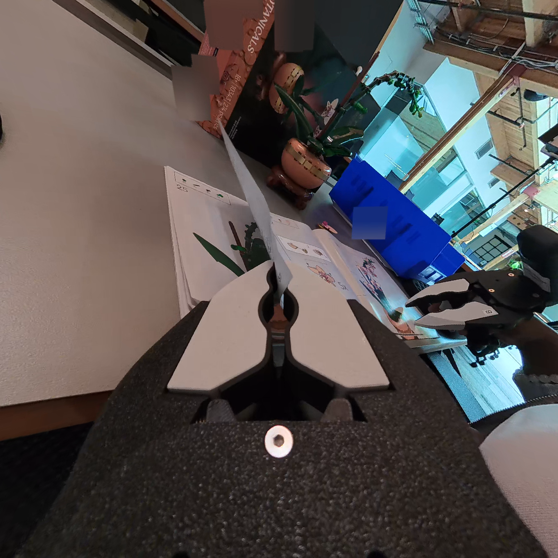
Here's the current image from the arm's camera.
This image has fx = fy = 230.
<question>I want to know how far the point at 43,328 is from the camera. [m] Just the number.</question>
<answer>0.084</answer>
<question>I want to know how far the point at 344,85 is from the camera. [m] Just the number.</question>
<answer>0.375</answer>
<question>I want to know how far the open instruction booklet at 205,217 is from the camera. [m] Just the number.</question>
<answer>0.195</answer>
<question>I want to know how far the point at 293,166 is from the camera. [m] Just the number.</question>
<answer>0.335</answer>
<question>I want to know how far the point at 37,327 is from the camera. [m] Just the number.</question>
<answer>0.083</answer>
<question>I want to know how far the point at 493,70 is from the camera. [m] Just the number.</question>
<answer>3.608</answer>
